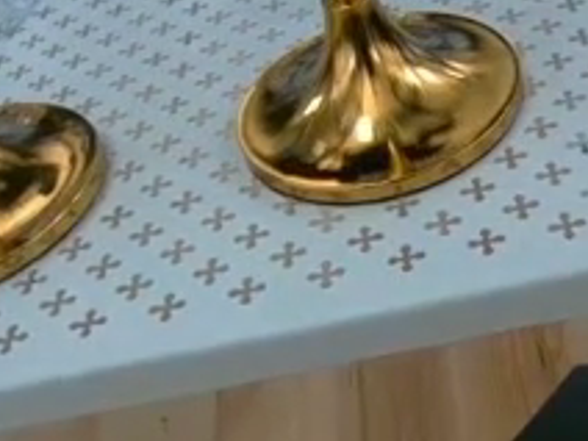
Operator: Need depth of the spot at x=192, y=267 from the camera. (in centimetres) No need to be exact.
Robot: 21 centimetres
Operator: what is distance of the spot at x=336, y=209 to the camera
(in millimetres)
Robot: 205 millimetres
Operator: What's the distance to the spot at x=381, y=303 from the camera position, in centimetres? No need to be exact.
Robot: 18 centimetres
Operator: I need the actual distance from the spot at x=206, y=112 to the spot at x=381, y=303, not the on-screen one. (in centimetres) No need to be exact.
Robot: 9 centimetres
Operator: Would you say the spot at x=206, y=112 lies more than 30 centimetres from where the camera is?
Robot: no
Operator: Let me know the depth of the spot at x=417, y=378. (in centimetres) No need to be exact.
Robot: 35 centimetres
